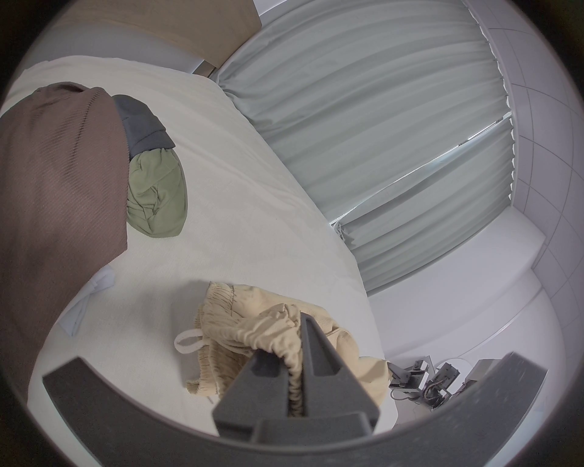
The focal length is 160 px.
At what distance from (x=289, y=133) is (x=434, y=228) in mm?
1704

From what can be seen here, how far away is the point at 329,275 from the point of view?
642mm

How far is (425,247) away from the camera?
1.472 m

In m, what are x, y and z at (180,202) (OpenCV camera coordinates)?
(-0.158, -0.045, 0.192)

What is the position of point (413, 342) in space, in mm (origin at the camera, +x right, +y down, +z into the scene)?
(1486, 1325, 1384)

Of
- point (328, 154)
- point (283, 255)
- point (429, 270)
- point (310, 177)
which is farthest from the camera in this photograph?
point (429, 270)

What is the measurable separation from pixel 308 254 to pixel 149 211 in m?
0.490

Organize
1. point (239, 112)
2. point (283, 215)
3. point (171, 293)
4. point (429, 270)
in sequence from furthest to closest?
point (429, 270)
point (239, 112)
point (283, 215)
point (171, 293)

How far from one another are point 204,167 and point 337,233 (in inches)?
49.76

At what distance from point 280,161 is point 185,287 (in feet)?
3.347

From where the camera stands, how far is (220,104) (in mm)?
591

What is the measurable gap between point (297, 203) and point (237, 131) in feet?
1.467

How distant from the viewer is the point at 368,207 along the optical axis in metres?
1.257

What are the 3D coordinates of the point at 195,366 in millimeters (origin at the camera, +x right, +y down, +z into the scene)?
(-110, 150, 127)

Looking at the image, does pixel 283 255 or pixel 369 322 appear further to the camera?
pixel 369 322

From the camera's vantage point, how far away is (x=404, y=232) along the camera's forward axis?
55.21 inches

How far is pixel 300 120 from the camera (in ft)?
2.981

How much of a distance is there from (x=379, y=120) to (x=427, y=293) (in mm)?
1990

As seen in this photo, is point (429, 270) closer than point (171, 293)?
No

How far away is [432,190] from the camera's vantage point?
1.065m

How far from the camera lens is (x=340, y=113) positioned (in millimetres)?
840

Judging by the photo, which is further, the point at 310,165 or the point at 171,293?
the point at 310,165

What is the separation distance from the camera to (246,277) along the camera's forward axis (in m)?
0.272
